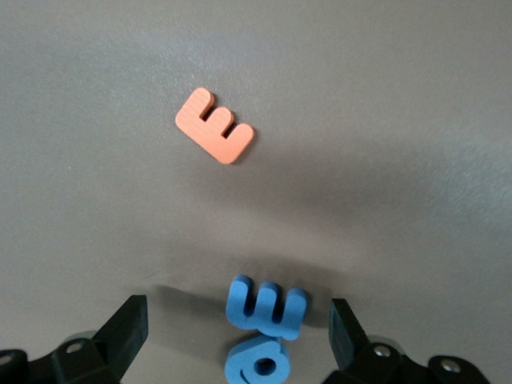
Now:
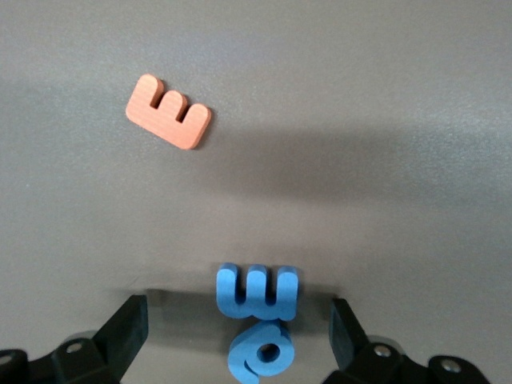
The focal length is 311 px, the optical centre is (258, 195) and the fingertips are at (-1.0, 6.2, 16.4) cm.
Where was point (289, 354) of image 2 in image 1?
[284, 371]
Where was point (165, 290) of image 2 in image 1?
[177, 290]
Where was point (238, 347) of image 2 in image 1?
[237, 356]
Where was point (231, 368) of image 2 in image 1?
[227, 374]
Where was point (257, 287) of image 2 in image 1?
[266, 304]
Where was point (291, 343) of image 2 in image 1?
[288, 360]
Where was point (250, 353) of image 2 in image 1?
[247, 363]
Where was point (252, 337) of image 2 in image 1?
[252, 349]
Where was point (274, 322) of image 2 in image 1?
[276, 338]
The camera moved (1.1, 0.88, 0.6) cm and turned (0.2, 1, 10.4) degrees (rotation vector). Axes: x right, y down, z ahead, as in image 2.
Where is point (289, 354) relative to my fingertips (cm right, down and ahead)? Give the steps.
Same point in image 1: (284, 371)
Lens distortion: small
Corrected for the turn = (284, 371) rotated by (-0.2, -1, -10.4) degrees = (310, 365)
Disparity in x = 310 − 289 = 21 px
Pixels from centre = 310 − 258 = 52 px
Depth = (focal length × move right − pixels from centre × move ahead) / disparity = (311 × 1.1 − 52 × 0.6) / 21 = (342.1 − 31.2) / 21 = 310.9 / 21 = 14.8 cm
Right of the camera = (x − centre x) × depth / focal length = (289 − 258) × 14.8 / 311 = 1.5 cm
Down from the camera = (y − centre y) × depth / focal length = (354 − 195) × 14.8 / 311 = 7.6 cm
From the fingertips = (right, down, depth) − fingertips = (1.5, 7.6, 14.8) − (-1.0, 6.2, 16.4) = (2.5, 1.4, -1.6) cm
Is that point where the fingertips would close? maybe
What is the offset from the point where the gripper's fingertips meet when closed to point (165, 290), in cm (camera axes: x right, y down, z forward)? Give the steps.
Same point in image 1: (177, 290)
Lens distortion: small
Corrected for the turn = (177, 290) rotated by (-0.2, -1, -10.4) degrees = (190, 305)
Disparity in x = 190 − 165 = 25 px
Pixels from centre = 190 − 258 = -68 px
Depth = (focal length × move right − pixels from centre × move ahead) / disparity = (311 × 1.1 − (-68) × 0.6) / 25 = (342.1 − (-40.8)) / 25 = 382.9 / 25 = 15.3 cm
Right of the camera = (x − centre x) × depth / focal length = (165 − 258) × 15.3 / 311 = -4.6 cm
Down from the camera = (y − centre y) × depth / focal length = (290 − 195) × 15.3 / 311 = 4.7 cm
From the fingertips = (right, down, depth) − fingertips = (-4.6, 4.7, 15.3) − (-1.0, 6.2, 16.4) = (-3.6, -1.5, -1.1) cm
Is that point where the fingertips would close? maybe
